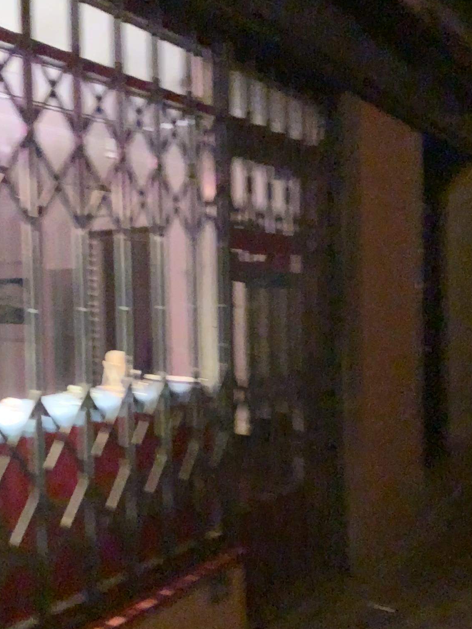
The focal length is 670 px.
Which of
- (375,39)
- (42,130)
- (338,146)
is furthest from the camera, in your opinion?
(375,39)

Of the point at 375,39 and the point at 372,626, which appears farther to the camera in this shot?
the point at 375,39

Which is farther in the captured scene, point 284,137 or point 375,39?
point 375,39

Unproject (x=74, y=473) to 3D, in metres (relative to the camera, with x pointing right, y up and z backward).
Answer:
(-0.44, -0.43, -1.81)

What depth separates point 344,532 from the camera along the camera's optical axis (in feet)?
10.2

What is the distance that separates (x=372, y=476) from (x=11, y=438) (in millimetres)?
2171

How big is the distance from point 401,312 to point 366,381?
658mm

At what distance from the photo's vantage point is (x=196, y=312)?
2258 millimetres

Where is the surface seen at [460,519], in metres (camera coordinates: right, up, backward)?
(1.19, -1.09, -3.52)

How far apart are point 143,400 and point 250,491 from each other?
2.82ft

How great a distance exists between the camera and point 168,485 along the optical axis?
2132 millimetres

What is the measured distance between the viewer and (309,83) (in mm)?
2863

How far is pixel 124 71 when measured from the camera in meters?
2.14

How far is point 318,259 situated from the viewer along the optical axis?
116 inches

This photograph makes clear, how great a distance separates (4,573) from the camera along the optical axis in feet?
5.41

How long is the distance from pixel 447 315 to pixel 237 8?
2.85 metres

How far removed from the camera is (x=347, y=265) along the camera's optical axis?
10.2 feet

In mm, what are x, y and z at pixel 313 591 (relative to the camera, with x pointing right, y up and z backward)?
(320, -1158, -2776)

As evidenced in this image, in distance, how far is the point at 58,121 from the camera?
5.67ft

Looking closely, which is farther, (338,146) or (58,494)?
(338,146)

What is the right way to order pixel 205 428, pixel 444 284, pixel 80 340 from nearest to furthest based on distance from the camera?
pixel 205 428
pixel 80 340
pixel 444 284

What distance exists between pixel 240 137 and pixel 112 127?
0.71m

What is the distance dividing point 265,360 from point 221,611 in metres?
0.98
